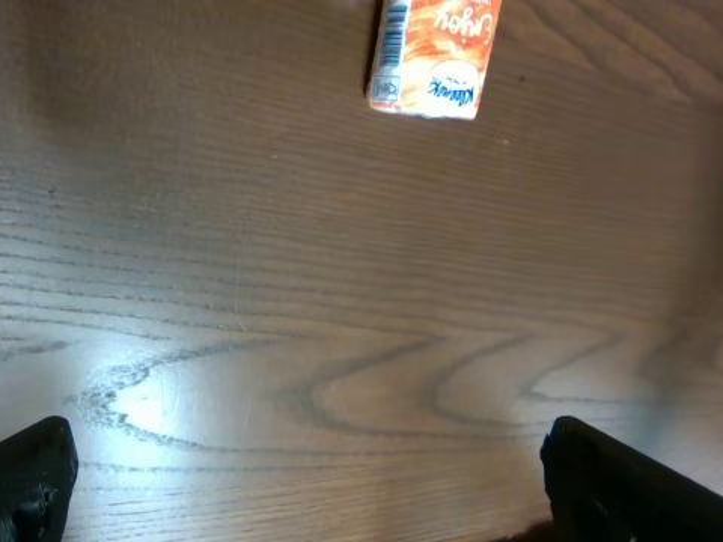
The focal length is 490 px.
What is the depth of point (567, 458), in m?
0.087
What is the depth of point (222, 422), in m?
0.280
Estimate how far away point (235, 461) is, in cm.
29.3
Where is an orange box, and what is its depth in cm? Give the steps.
Pixel: (437, 32)
Edges: (378, 44), (486, 64)
Apparent size = sqrt((486 - 378)^2 + (64 - 44)^2) = 110 px
Physical size: about 5.2 cm
Distance from the camera = focal length * physical size / apparent size = 490 * 5.2 / 110 = 23.2 cm
